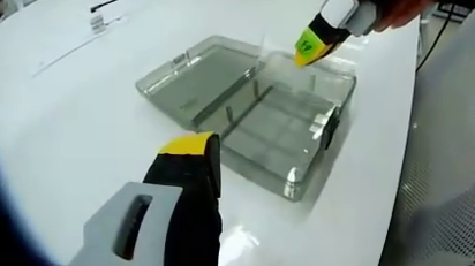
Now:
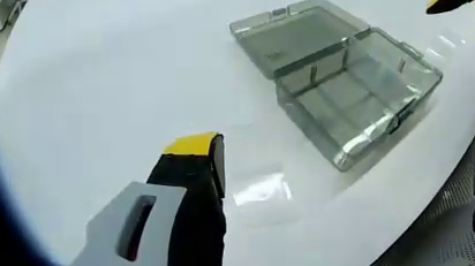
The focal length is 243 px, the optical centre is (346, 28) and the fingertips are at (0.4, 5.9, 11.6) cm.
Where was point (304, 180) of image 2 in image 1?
[264, 222]
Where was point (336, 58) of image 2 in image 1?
[246, 91]
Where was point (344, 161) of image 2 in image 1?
[294, 191]
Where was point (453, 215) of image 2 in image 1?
[424, 205]
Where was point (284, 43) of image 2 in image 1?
[193, 89]
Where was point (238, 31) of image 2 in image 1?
[146, 89]
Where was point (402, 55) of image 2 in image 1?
[310, 70]
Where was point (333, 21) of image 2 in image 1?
[234, 55]
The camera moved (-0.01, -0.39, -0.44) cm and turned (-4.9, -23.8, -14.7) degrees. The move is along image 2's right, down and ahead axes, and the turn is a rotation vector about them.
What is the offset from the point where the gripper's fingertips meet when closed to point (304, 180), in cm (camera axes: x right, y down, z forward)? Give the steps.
In image 1: (264, 222)
Lens distortion: too large to triangulate
Depth by eye: about 19.2 cm
Right of the camera: about -3.9 cm
Down from the camera: about 14.1 cm
Offset = (right, down, depth) - fingertips = (-3.9, 14.1, 19.2) - (0.4, 5.9, 11.6) = (-4.3, 8.2, 7.6) cm
Is that point where the fingertips would close? no
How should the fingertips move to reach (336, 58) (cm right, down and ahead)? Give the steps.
In image 1: (246, 91)
Lens distortion: too large to triangulate
Depth by eye: about 30.2 cm
Right of the camera = (x - centre x) * depth / focal length = (336 - 346) * 30.2 / 243 = -1.2 cm
Down from the camera = (y - centre y) * depth / focal length = (58 - 28) * 30.2 / 243 = 3.7 cm
Offset = (right, down, depth) - fingertips = (-1.2, 3.7, 30.2) - (0.4, 5.9, 11.6) = (-1.6, -2.2, 18.6) cm
Is that point where the fingertips would close? no
